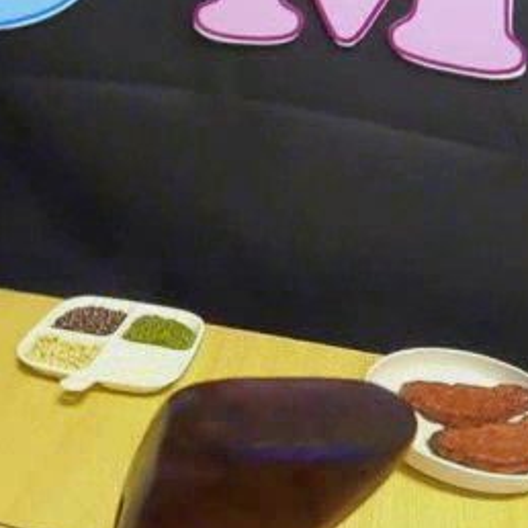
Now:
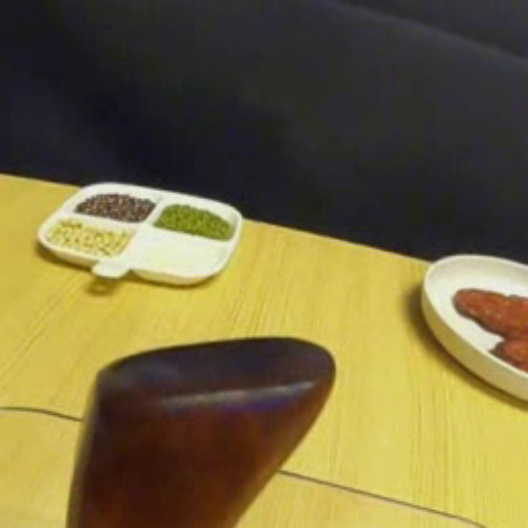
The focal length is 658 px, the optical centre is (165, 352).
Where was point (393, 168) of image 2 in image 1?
[351, 263]
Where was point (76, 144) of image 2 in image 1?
[61, 252]
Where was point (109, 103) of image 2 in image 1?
[87, 214]
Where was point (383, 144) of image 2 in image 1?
[340, 241]
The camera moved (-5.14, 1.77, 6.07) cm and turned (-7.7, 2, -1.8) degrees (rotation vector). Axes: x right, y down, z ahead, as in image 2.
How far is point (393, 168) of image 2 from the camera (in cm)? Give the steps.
In image 1: (351, 263)
Lens distortion: too large to triangulate
Depth by eye ≈ 65.0 cm
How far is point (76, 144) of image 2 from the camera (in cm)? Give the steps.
In image 1: (61, 252)
Lens distortion: too large to triangulate
Depth by eye ≈ 72.3 cm
